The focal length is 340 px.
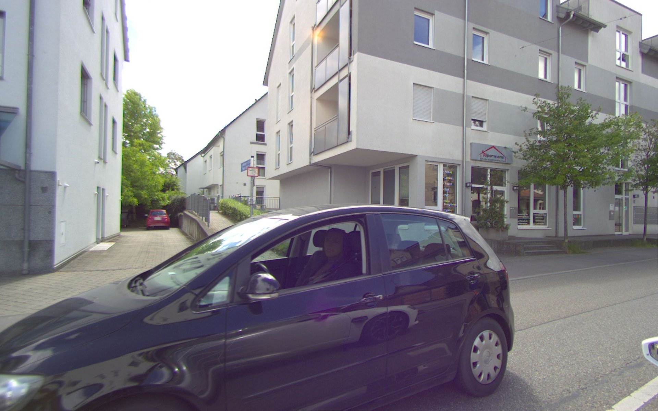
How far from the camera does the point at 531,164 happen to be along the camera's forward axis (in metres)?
14.2

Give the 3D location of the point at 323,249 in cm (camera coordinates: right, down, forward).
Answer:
(-8, 43, 364)

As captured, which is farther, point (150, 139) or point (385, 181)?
point (150, 139)

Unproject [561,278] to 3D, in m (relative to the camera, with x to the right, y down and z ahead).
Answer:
(5.51, 1.62, 8.10)

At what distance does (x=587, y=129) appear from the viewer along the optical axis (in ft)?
43.2

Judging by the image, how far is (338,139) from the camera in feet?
42.8

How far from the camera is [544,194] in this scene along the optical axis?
667 inches

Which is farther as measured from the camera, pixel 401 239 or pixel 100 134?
pixel 100 134

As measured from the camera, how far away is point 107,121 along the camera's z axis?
15900 mm

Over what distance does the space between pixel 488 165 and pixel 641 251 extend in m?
6.59

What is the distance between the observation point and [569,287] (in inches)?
279

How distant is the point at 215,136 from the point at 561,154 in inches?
1027

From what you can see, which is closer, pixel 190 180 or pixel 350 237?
pixel 350 237

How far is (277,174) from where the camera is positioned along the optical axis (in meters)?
21.8

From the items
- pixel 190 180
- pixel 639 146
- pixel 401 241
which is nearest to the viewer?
pixel 401 241

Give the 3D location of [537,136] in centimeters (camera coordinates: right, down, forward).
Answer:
(1023, -341, 1676)

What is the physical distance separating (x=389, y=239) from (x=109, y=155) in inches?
714

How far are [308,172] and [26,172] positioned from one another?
12344mm

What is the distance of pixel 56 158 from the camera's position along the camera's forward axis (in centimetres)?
862

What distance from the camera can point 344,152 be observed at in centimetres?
1349

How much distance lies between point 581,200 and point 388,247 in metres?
19.9

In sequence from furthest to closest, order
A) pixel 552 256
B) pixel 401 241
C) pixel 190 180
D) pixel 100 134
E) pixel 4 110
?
pixel 190 180 > pixel 100 134 > pixel 552 256 > pixel 4 110 > pixel 401 241

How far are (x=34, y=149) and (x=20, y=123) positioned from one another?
65cm
